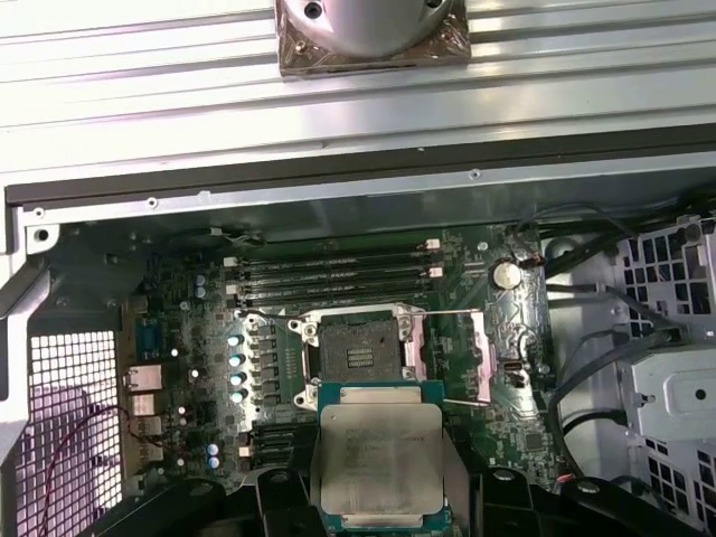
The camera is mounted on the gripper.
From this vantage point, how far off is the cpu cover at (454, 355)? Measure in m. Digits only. 0.328
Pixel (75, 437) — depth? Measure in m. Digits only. 0.249
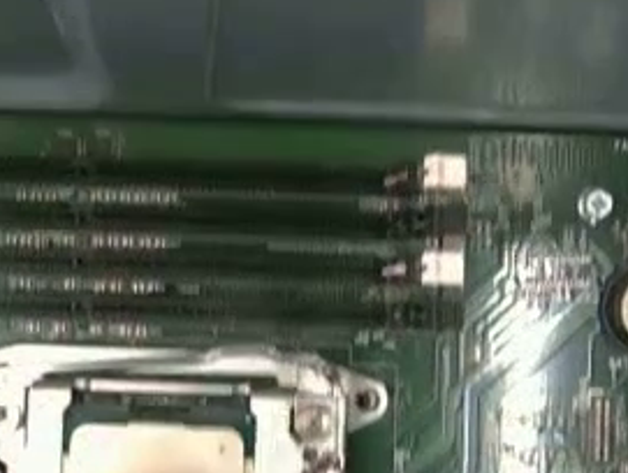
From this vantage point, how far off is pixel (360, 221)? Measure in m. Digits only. 0.212
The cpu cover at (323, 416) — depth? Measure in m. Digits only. 0.203
